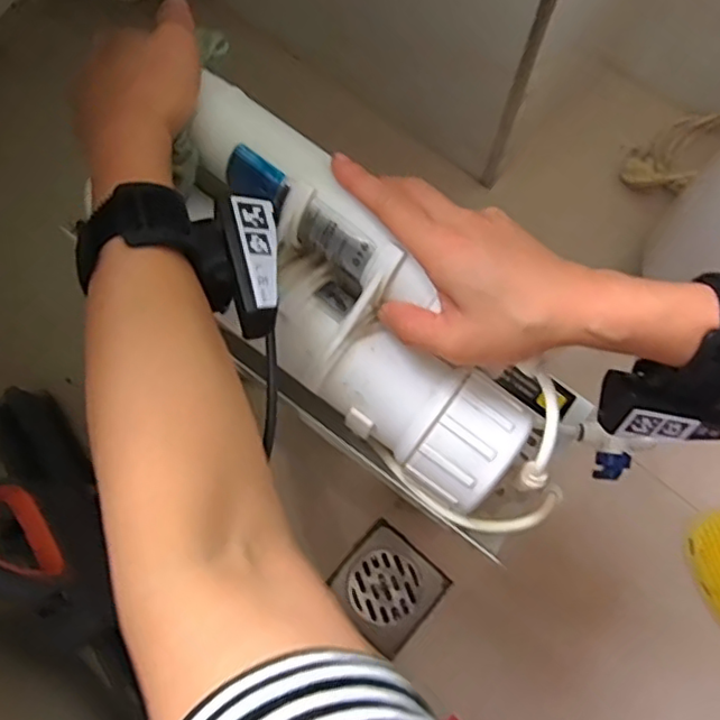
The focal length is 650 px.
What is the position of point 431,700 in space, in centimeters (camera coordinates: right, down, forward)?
(7.2, 34.5, 66.2)

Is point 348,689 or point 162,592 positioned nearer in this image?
point 348,689

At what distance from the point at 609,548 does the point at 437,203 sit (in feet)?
1.65

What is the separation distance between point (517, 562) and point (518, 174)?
457 millimetres

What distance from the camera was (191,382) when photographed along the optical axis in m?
0.25

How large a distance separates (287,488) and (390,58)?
1.646 ft

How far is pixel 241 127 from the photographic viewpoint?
0.37 metres

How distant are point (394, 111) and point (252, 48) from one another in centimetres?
22.3

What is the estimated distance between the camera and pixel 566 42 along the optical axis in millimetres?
874

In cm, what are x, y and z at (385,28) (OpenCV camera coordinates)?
(2.7, -36.1, 71.2)

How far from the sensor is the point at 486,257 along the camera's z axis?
313mm

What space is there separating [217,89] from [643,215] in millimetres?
596

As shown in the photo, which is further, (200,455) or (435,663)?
(435,663)

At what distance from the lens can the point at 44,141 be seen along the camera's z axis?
2.866ft

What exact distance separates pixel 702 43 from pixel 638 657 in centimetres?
71.2

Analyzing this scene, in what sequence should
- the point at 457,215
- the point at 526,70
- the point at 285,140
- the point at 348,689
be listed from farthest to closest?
the point at 526,70
the point at 285,140
the point at 457,215
the point at 348,689

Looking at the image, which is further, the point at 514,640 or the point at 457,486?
the point at 514,640

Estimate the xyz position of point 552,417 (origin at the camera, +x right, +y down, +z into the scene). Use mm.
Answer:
(104, 31, 354)

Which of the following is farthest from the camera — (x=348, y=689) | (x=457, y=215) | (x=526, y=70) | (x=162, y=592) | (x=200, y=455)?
(x=526, y=70)

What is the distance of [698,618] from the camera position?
0.67m

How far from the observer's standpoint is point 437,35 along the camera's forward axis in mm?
661

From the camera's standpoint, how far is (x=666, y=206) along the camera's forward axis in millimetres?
793

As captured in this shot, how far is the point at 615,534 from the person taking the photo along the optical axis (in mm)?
696
